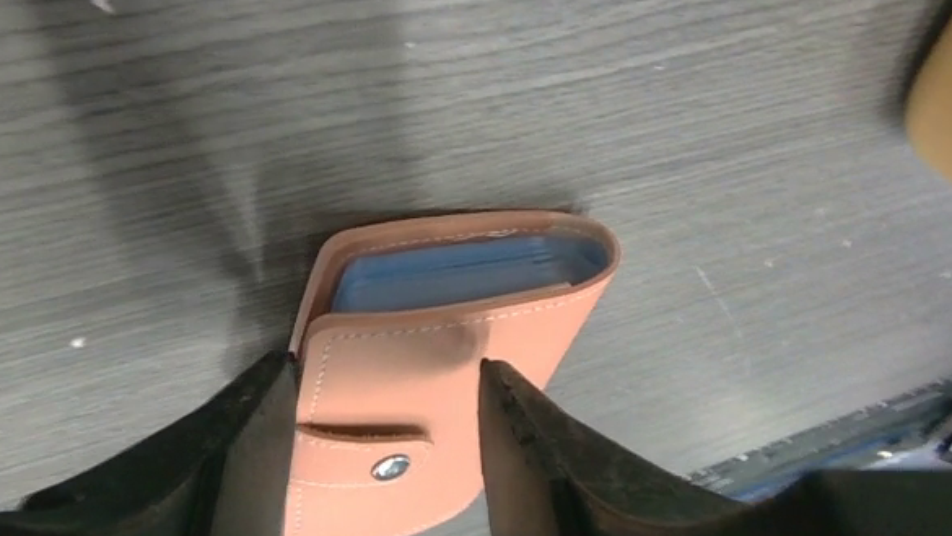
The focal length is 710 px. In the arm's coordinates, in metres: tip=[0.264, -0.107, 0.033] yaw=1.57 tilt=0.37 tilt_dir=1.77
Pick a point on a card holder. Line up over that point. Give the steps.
Card holder: at (388, 465)
Where the gripper would land: (383, 359)
Error right in the picture ≈ -0.002 m
Error up in the picture ≈ -0.033 m
Picture right, in the arm's axes = (cos(yaw), sin(yaw)) = (cos(1.57), sin(1.57)) = (0.001, 1.000)
Picture up, in the arm's axes = (-sin(yaw), cos(yaw)) = (-1.000, 0.001)
Move = error right × picture right + error up × picture up = -0.002 × (0.001, 1.000) + (-0.033) × (-1.000, 0.001) = (0.033, -0.002) m
Target = tip + move = (0.264, -0.107) + (0.033, -0.002) = (0.297, -0.109) m
Distance to move = √(0.033² + (-0.002)²) = 0.033 m
Lined up before the move (within 0.02 m)? 0.033 ≥ 0.02, so no
